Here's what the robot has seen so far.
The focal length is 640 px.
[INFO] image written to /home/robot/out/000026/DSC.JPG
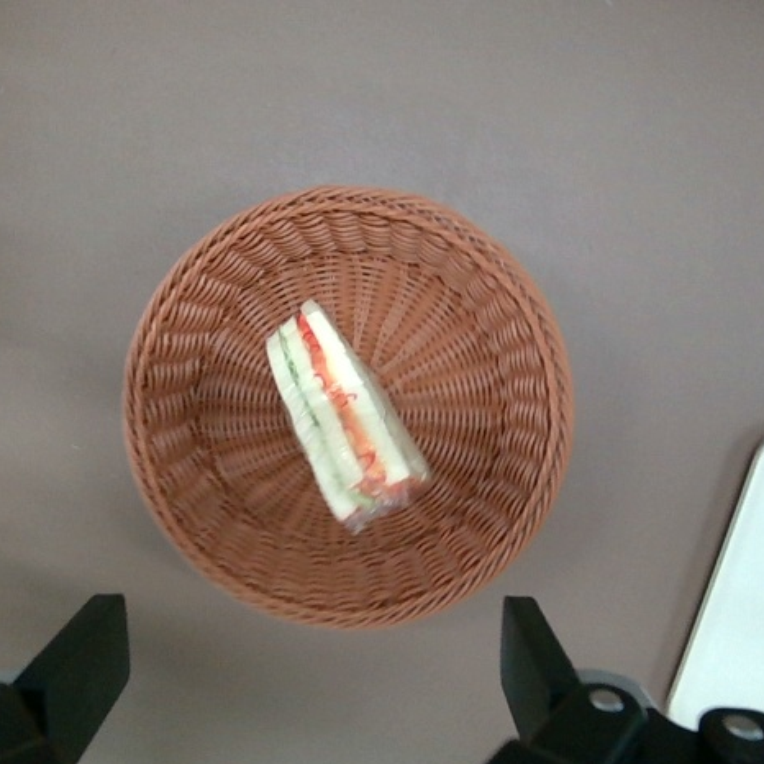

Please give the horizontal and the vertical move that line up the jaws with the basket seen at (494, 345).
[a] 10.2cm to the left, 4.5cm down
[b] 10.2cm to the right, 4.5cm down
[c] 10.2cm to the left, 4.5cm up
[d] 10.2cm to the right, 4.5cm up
d
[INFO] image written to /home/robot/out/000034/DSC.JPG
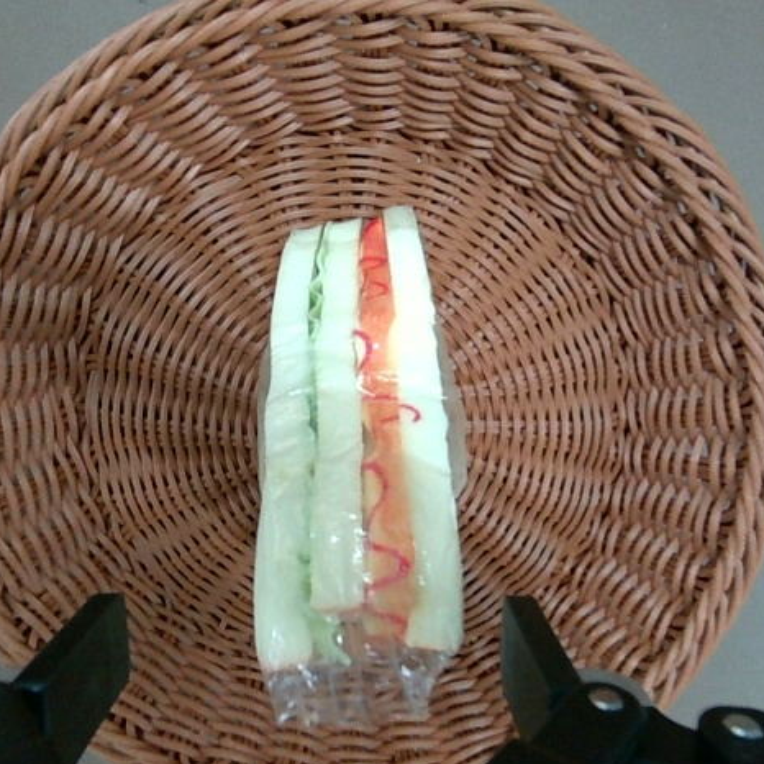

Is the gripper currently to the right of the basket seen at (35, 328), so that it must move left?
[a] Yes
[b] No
a
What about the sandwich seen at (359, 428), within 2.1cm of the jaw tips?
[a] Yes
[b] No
b
